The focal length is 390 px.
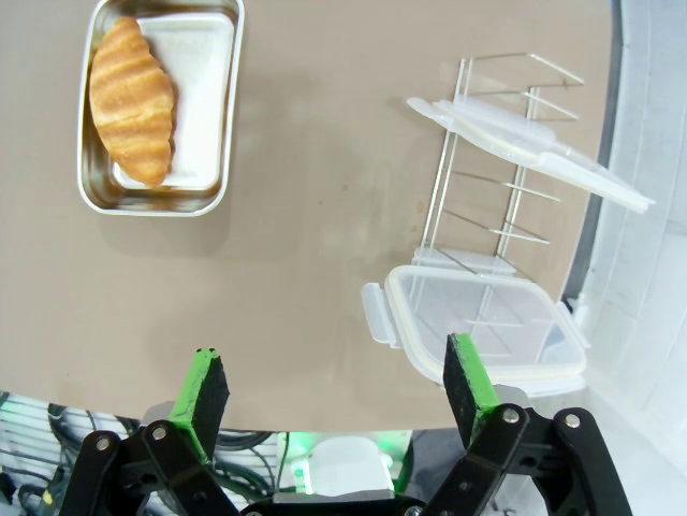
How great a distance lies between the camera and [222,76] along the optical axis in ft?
0.990

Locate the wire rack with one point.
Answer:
[472,205]

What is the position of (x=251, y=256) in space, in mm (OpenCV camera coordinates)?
(-87, -9, 363)

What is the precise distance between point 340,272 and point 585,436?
1.039 ft

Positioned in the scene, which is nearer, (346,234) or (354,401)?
(346,234)

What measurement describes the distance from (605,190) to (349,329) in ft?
0.921

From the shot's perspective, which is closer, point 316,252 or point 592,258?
point 316,252

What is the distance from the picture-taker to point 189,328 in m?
0.376

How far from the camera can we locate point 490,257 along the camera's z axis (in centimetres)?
40.8

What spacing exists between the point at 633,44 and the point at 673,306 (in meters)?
1.059

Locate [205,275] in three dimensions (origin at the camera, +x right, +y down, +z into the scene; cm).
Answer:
(-13.3, 1.0, 36.1)

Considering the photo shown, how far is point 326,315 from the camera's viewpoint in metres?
0.399

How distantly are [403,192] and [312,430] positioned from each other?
0.300m

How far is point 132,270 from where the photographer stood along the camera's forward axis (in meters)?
0.344

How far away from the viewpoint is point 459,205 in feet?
1.258

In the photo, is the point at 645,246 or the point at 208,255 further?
the point at 645,246

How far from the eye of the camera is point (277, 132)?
0.329 m

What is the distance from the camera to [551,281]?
442 mm
